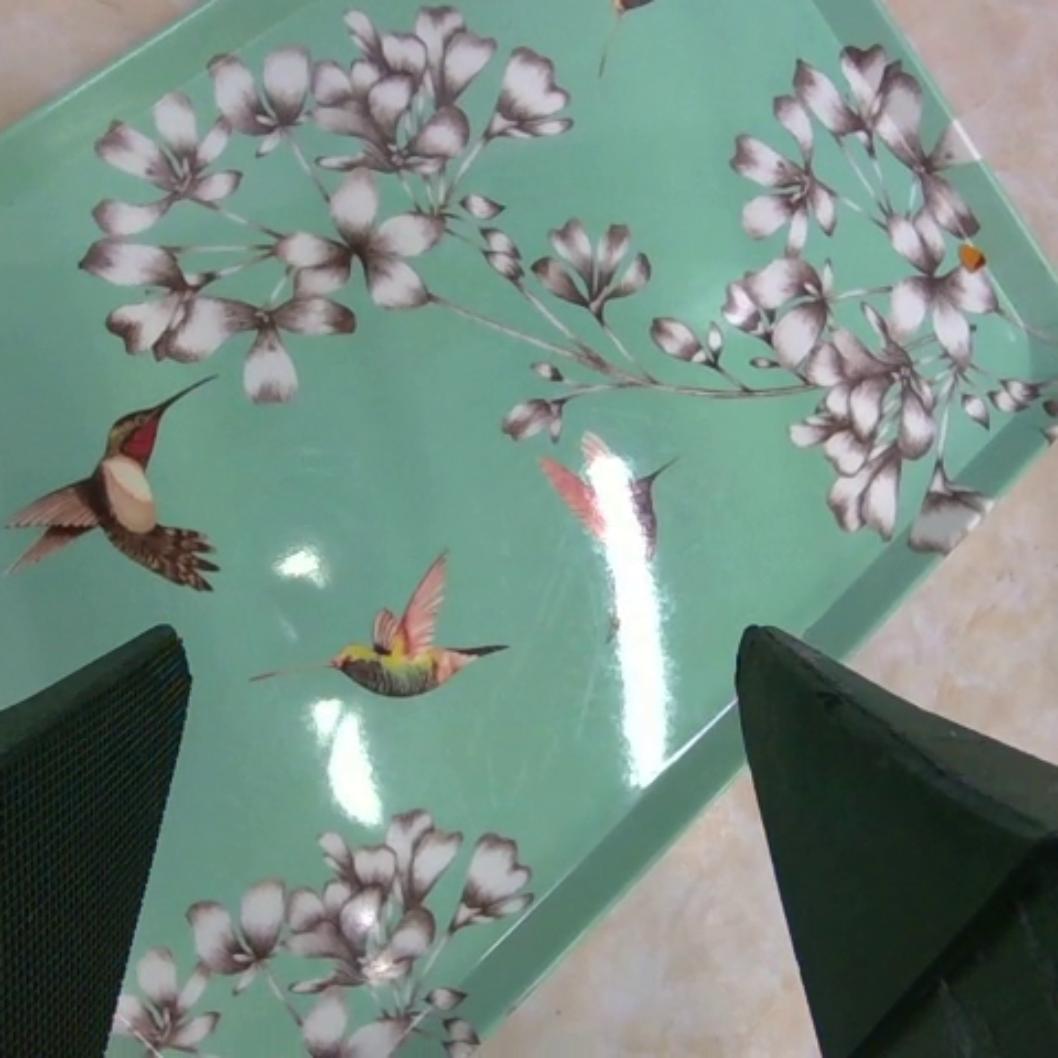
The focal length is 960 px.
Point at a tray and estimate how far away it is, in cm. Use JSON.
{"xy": [545, 441], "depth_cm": 33.2}
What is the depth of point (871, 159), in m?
0.37
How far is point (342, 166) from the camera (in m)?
0.32
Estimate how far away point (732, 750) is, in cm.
33.9
